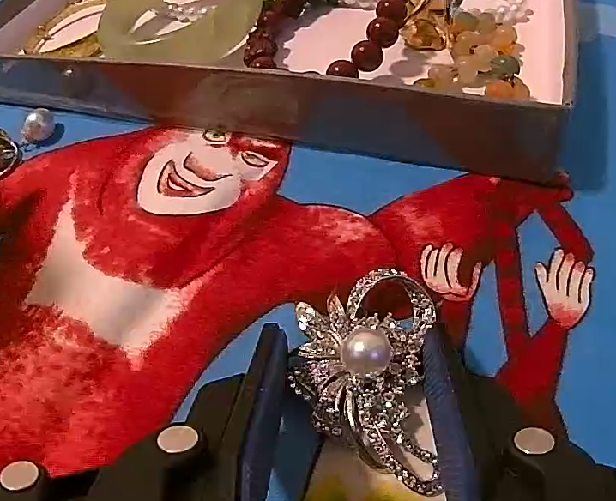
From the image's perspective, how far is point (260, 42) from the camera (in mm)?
201

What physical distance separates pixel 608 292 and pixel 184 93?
151mm

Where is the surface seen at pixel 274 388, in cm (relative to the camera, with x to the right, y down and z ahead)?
(-0.7, 2.7, 10.2)

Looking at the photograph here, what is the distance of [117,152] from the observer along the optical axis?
7.53 inches

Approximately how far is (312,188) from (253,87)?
1.48 inches

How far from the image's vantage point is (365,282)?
133 mm

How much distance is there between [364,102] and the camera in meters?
0.153

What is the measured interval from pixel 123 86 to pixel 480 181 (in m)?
0.132

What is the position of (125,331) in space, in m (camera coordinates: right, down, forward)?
(-0.052, 0.024, 0.144)

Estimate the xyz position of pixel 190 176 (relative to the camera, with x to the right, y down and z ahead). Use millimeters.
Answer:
(-40, -25, 176)

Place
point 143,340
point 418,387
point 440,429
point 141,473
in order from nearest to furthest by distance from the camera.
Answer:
point 141,473 → point 440,429 → point 418,387 → point 143,340

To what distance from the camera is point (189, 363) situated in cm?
13.7

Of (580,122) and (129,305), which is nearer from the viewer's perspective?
(129,305)

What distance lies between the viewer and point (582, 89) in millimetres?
179

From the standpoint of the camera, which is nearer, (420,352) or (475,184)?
(420,352)

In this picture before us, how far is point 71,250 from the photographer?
0.541ft

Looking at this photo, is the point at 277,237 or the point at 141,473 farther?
the point at 277,237

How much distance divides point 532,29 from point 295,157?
124 millimetres

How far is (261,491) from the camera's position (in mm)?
82

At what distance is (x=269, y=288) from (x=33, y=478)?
8.9 centimetres

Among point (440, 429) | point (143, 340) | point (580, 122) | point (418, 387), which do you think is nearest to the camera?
point (440, 429)

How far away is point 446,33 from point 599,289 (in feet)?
0.374

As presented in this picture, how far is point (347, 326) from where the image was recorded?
5.02 inches
